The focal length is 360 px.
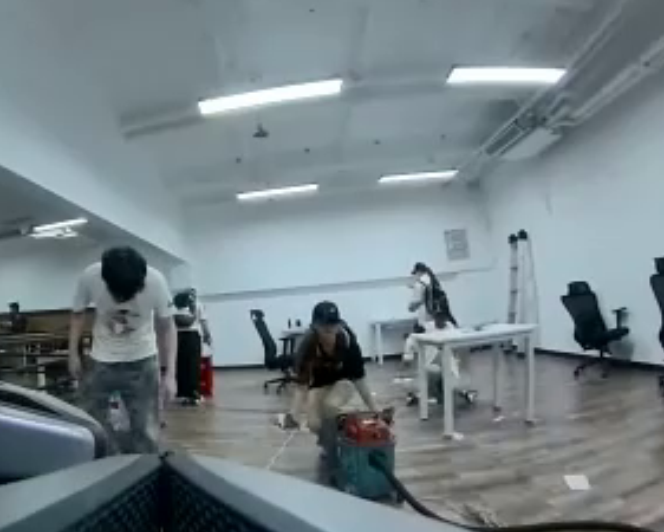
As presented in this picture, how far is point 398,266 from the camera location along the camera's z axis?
623.5 centimetres

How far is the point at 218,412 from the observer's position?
357.9cm

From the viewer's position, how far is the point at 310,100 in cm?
419.9

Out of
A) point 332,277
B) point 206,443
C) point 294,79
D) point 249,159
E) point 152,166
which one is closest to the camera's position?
point 206,443

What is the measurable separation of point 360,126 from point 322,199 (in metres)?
1.478

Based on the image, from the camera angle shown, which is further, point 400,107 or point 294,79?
point 400,107

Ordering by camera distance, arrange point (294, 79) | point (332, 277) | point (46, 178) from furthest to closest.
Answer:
point (332, 277) > point (294, 79) > point (46, 178)

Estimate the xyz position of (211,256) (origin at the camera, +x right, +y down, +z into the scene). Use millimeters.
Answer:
(-1930, -171, 5730)

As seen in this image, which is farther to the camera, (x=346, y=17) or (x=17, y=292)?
(x=17, y=292)

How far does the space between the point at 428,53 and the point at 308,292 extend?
3.710 metres

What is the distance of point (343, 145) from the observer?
5.426 meters

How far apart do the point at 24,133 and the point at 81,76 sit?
1284mm

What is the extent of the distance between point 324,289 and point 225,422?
3.115 meters

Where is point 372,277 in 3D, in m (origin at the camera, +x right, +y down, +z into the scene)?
(0.646, 0.186, 6.150)

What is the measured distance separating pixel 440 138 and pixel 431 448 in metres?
4.510

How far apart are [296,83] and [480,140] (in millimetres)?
4049

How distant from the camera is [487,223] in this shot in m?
6.510

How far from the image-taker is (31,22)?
6.256 feet

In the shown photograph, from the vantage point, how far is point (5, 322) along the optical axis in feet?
13.096

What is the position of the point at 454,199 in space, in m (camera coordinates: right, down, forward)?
(2.097, -1.093, 6.506)

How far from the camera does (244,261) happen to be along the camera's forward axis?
5.821 m

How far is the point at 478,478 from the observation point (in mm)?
2061

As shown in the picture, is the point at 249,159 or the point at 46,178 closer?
the point at 46,178
